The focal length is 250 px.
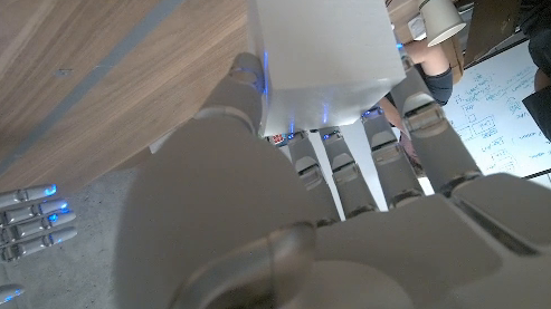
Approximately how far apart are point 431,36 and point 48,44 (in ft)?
2.241

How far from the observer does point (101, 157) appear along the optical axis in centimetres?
64.9

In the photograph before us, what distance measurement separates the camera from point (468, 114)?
1.548m

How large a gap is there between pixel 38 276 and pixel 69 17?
0.772m

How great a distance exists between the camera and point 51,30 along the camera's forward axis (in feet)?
0.839

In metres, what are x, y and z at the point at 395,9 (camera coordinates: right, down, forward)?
(0.296, -0.330, 0.571)

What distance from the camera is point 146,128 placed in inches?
22.77

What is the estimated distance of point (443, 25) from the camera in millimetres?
527

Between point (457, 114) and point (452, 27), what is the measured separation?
1.376 m

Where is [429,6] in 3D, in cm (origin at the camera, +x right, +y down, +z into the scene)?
(36.8, -32.6, 54.0)

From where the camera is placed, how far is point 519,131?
4.675 ft

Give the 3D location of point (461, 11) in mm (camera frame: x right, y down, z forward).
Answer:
(583, -414, 700)

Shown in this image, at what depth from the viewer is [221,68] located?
0.444 metres

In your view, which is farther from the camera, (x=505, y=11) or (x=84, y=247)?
(x=84, y=247)

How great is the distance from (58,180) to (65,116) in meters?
0.361

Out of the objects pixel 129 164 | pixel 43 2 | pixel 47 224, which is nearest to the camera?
pixel 43 2

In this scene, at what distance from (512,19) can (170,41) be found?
551 millimetres

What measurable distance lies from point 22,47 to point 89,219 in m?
0.766

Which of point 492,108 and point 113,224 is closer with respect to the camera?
point 113,224

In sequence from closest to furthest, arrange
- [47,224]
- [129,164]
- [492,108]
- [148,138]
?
[47,224] < [148,138] < [129,164] < [492,108]

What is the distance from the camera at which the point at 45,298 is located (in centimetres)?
73.8

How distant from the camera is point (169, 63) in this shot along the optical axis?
37.3cm

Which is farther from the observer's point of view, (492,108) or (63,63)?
(492,108)
